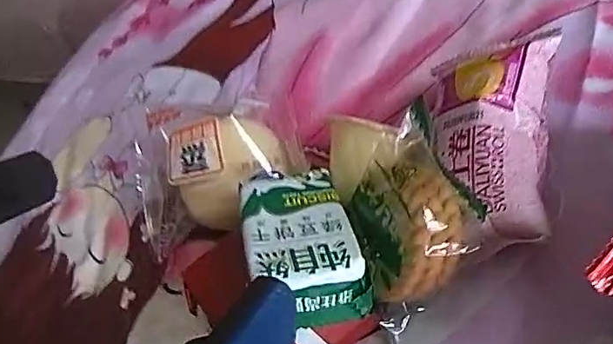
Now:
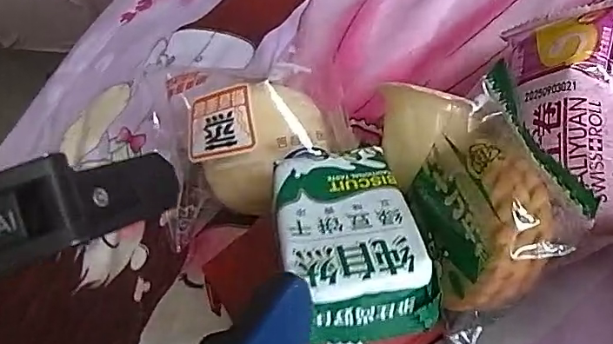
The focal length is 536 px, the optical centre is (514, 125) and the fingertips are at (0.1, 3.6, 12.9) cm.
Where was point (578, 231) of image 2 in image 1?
[480, 233]
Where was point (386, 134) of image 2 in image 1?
[332, 158]
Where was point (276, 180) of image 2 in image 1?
[241, 198]
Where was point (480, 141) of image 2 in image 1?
[401, 162]
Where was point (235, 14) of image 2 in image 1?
[203, 52]
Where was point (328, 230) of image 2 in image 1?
[283, 237]
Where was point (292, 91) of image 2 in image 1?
[254, 123]
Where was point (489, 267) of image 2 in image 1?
[410, 263]
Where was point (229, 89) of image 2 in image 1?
[200, 122]
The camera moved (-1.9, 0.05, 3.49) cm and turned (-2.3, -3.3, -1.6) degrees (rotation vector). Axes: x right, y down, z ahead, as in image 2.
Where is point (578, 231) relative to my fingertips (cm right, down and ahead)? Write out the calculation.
Match in image 1: (480, 233)
Lens distortion: small
Without the rotation = (480, 233) rotated by (2.3, 3.3, 1.6) degrees = (508, 210)
Parallax in x = 508 − 578 = -70 px
Pixels from centre = 508 − 514 = -6 px
Depth = (focal length × move right − pixels from centre × move ahead) ÷ parallax = (536 × (-1.9) − (-6) × 3.49) ÷ (-70) = (-1018.4 − (-20.94)) ÷ (-70) = -997.46 ÷ (-70) = 14.2 cm
Right of the camera = (x − centre x) × depth ÷ focal length = (578 − 514) × 14.2 ÷ 536 = 1.7 cm
Down from the camera = (y − centre y) × depth ÷ focal length = (231 − 125) × 14.2 ÷ 536 = 2.8 cm
From the fingertips = (right, down, depth) − fingertips = (1.7, 2.8, 14.2) − (0.1, 3.6, 12.9) = (1.6, -0.8, 1.3) cm
Would closing now pinch that exact spot? no
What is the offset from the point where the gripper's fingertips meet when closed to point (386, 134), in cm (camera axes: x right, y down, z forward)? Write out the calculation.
Match in image 1: (332, 158)
Lens distortion: too large to triangulate
Estimated depth ≈ 18.6 cm
Right of the camera = (x − centre x) × depth ÷ focal length = (386 − 514) × 18.6 ÷ 536 = -4.4 cm
Down from the camera = (y − centre y) × depth ÷ focal length = (134 − 125) × 18.6 ÷ 536 = 0.3 cm
From the fingertips = (right, down, depth) − fingertips = (-4.4, 0.3, 18.6) − (0.1, 3.6, 12.9) = (-4.5, -3.3, 5.7) cm
Would closing now pinch that exact spot? no
